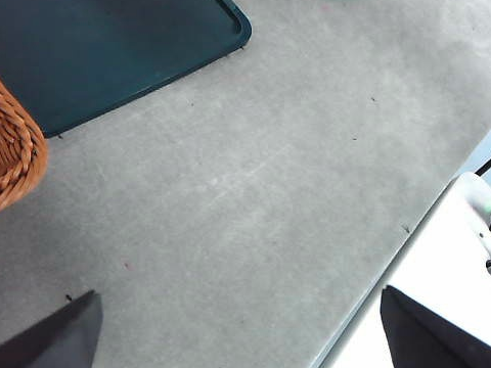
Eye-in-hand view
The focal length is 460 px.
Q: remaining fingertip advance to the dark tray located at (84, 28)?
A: 32.0 cm
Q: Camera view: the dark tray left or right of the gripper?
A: left
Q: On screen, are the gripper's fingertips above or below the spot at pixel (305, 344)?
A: above
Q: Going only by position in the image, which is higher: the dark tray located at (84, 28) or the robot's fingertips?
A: the dark tray located at (84, 28)
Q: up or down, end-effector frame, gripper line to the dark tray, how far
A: up by 6.1 cm
